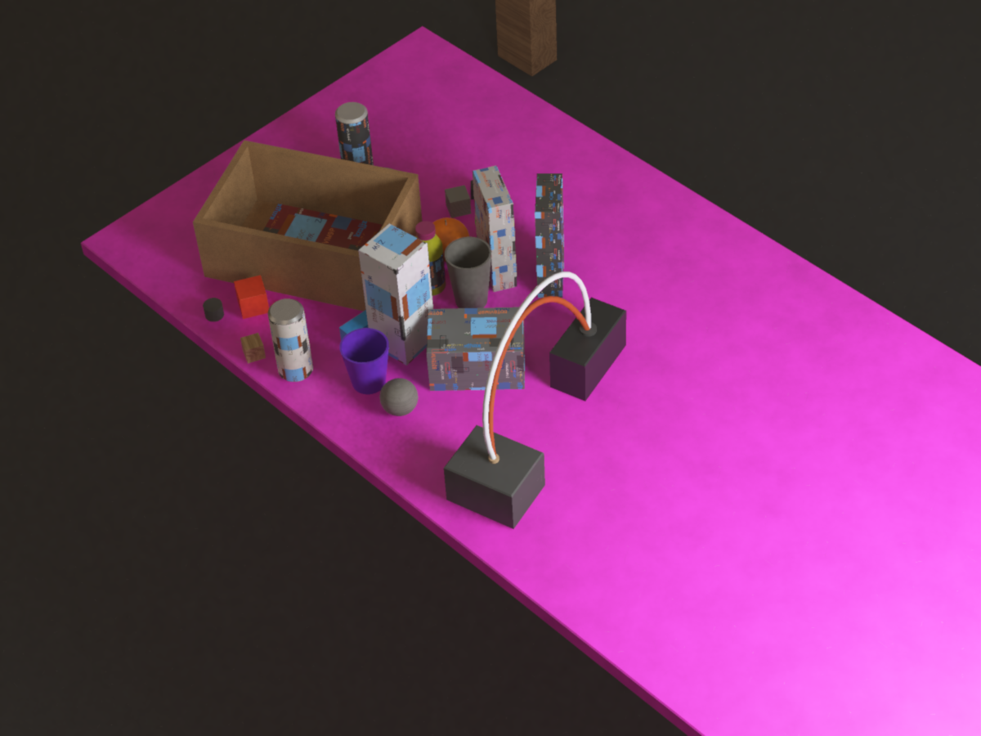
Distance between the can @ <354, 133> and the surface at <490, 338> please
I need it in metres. around 0.50 m
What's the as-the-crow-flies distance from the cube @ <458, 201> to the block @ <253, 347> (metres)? around 0.44 m
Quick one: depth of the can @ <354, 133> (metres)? around 3.18 m
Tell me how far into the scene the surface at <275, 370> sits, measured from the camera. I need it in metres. around 2.98 m
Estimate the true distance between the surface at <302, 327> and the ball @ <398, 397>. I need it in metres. around 0.18 m
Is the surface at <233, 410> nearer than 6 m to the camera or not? yes
